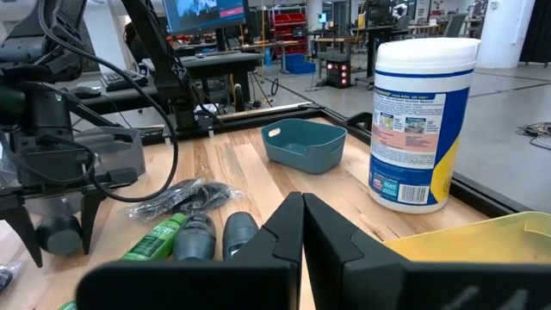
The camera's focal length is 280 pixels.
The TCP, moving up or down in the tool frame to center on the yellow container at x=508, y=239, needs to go 4 in down.
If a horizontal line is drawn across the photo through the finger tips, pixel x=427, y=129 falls above it.
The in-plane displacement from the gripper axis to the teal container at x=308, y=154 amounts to 2 in right and 4 in down.
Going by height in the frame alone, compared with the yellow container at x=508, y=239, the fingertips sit higher.
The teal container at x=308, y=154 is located 14 in from the end effector's fingertips.
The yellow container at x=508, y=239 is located 10 in from the end effector's fingertips.
